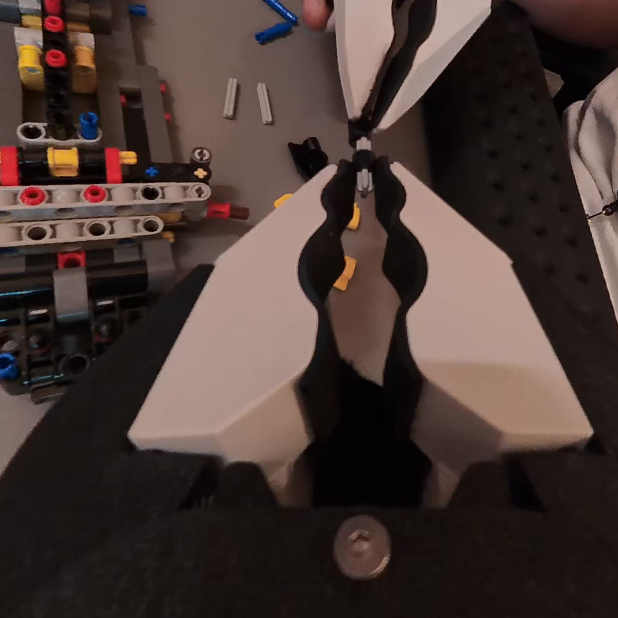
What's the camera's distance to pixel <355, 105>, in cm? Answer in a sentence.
Looking through the camera, pixel <355, 105> is about 14.1 cm away.
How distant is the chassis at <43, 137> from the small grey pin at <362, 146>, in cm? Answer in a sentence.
A string stretched from the small grey pin at <362, 146> to the chassis at <43, 137> would measure 10.3 cm.
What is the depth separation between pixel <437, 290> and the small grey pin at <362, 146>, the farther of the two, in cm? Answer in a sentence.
The depth of the small grey pin at <362, 146> exceeds that of pixel <437, 290> by 5.4 cm.
